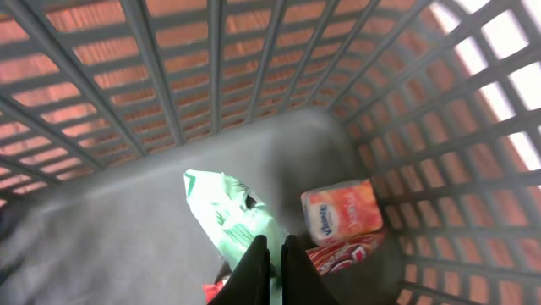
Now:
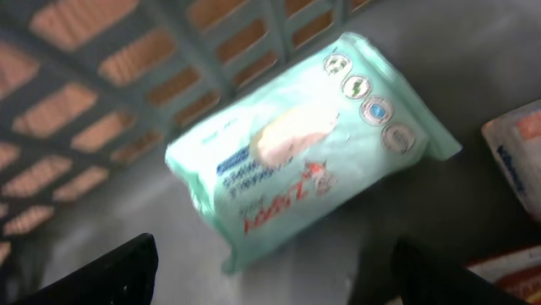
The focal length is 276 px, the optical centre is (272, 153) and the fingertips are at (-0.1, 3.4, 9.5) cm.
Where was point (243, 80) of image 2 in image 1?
[187, 129]
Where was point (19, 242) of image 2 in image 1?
[10, 200]
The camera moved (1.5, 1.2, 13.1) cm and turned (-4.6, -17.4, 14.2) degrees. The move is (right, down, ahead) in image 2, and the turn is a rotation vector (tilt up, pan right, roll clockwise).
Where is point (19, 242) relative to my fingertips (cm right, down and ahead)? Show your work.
In image 1: (10, 200)
Lens distortion: small
With the camera's turn undone = (10, 200) rotated by (4.6, 17.4, -14.2) degrees = (151, 212)
Parallax in x = 151 - 19 = 132 px
Pixels from centre = 151 - 272 = -121 px
Depth = (focal length * move right - pixels from centre * move ahead) / parallax = (276 * 1.5 - (-121) * 13.1) / 132 = (414 - (-1585.1)) / 132 = 1999.1 / 132 = 15.1 cm
Right of the camera ≈ -14.1 cm
Down from the camera ≈ 5.0 cm
Offset = (right, down, depth) - fingertips = (-14.1, 5.0, 15.1) - (-0.1, 3.4, 9.5) = (-14.0, 1.6, 5.6) cm
Between the fingers? no
